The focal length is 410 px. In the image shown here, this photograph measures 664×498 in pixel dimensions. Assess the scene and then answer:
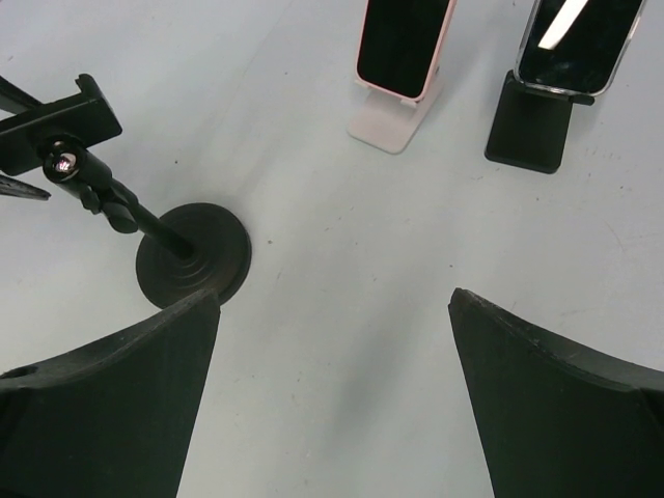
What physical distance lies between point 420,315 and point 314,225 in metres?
0.131

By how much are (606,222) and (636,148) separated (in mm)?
88

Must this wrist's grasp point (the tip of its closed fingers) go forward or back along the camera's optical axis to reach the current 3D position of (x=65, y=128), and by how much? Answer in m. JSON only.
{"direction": "forward", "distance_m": 0.086}

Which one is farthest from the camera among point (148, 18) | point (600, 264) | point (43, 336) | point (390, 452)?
point (148, 18)

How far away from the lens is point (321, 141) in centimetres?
43.1

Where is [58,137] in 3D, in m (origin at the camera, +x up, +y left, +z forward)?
(0.067, 0.163, 0.235)

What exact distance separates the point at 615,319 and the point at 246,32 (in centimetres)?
50.8

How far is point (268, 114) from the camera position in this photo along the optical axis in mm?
453

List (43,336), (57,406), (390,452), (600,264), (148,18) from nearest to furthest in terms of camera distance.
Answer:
(57,406) < (390,452) < (600,264) < (43,336) < (148,18)

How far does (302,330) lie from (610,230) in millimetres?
288

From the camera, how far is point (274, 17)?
20.08 inches

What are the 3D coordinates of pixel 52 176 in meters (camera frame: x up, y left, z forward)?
(0.044, 0.165, 0.233)

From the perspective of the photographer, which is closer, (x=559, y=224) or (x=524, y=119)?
(x=559, y=224)

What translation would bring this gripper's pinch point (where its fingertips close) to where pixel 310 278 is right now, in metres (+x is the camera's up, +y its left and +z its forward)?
(-0.008, 0.023, 0.227)

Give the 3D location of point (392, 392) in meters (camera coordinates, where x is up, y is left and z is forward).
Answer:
(-0.115, -0.046, 0.331)

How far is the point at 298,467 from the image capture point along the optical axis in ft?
1.048

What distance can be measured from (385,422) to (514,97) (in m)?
0.342

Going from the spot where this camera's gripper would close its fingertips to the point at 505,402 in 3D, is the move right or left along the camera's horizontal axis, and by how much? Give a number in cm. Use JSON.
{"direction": "right", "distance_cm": 4.4}

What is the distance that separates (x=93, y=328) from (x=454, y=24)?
0.509 metres

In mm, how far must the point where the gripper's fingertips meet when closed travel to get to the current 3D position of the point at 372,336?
210

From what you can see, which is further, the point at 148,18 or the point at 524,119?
the point at 148,18

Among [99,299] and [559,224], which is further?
[99,299]

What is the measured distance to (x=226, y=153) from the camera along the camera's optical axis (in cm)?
44.1

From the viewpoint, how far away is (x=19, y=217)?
0.444 m

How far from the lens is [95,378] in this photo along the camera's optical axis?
0.075 metres

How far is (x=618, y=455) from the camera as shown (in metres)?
0.062

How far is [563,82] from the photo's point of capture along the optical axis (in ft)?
1.080
